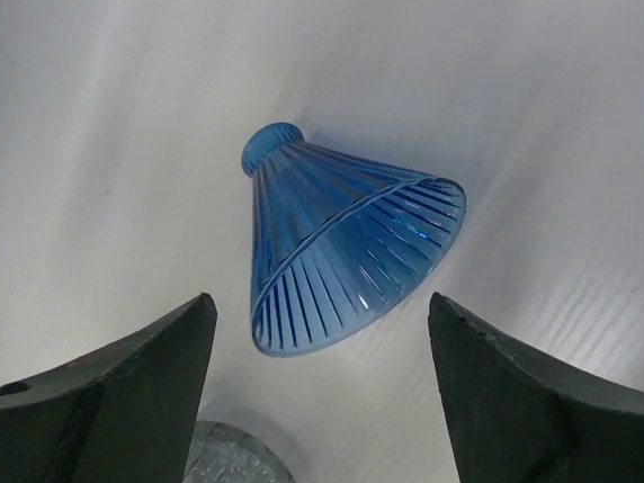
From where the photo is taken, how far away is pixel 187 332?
0.387 ft

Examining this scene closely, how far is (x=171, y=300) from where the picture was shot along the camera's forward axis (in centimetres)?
26.1

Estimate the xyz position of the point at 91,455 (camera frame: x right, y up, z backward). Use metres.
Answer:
(-0.037, -0.034, -0.071)

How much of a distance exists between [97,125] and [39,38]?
0.065 metres

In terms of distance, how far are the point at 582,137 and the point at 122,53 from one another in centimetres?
23.3

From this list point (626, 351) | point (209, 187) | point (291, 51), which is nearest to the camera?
point (626, 351)

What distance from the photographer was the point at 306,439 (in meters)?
0.240

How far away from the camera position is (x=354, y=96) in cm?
19.7

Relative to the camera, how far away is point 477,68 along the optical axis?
175 millimetres

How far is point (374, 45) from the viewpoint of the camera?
190 millimetres

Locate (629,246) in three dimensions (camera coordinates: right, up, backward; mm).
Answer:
(118, -2, -164)

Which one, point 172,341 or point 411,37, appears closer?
point 172,341

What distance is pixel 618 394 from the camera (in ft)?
0.231

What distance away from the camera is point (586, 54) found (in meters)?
0.160

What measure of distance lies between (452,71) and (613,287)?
10.8cm

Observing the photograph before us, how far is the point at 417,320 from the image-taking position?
20.4 cm

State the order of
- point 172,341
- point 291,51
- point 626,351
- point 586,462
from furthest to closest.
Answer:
point 291,51 > point 626,351 > point 172,341 > point 586,462

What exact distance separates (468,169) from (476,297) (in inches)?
2.19

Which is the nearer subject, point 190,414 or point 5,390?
point 5,390

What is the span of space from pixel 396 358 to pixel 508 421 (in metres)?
0.128

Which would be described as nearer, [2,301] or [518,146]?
[518,146]

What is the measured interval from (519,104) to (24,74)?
0.943 ft

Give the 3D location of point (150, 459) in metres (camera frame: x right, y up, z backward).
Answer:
(-0.037, -0.047, -0.094)
